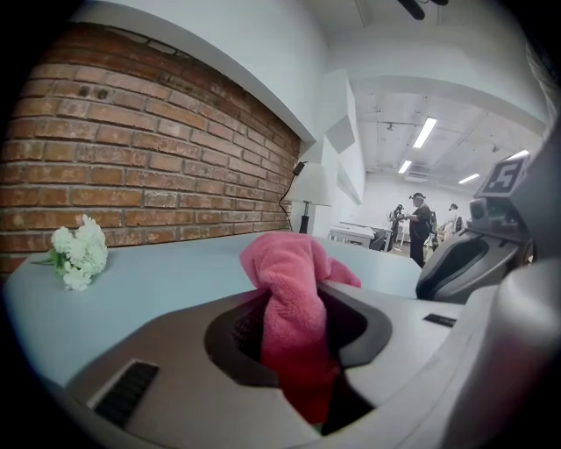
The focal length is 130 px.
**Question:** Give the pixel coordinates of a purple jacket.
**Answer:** I don't see a purple jacket.

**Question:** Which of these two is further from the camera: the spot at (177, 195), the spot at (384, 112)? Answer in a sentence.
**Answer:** It would be the spot at (384, 112).

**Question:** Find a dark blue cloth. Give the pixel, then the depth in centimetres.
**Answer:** I can't find the dark blue cloth in this picture.

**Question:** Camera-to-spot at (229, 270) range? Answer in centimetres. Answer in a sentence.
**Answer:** The camera is 29 cm from the spot at (229, 270).

